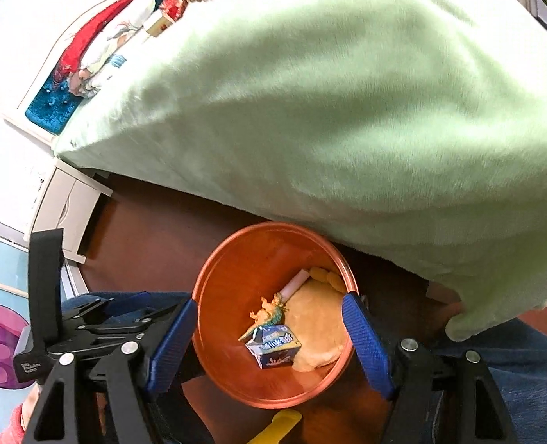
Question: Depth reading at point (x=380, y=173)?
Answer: ~0.115 m

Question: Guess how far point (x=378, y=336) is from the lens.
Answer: ~0.078 m

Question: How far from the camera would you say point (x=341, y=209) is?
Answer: ~0.177 m

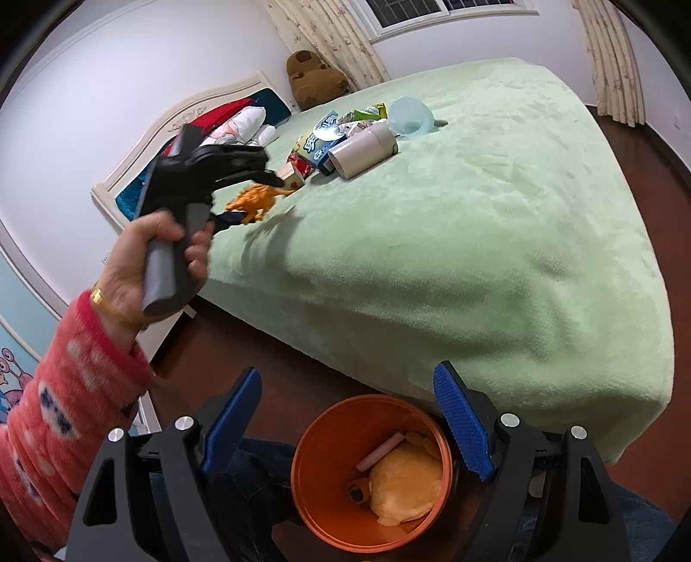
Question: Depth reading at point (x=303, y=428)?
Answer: ~0.707 m

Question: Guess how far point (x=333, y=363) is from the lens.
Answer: ~0.422 m

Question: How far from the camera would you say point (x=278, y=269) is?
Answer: ~0.287 m

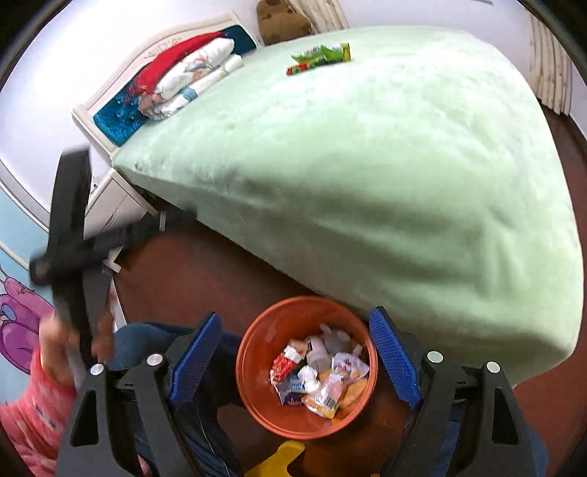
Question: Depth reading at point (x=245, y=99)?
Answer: ~0.380 m

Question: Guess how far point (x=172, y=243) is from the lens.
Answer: ~1.161 m

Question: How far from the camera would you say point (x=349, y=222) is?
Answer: ~0.198 m

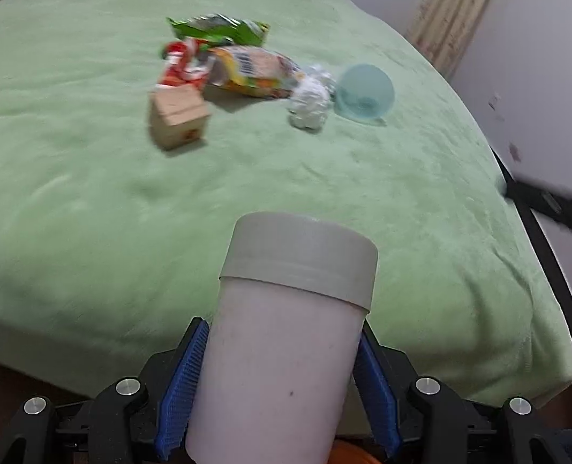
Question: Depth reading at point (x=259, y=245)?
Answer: ~0.088 m

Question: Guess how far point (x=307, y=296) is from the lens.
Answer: ~0.081 m

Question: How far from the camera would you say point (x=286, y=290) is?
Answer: ~0.081 m

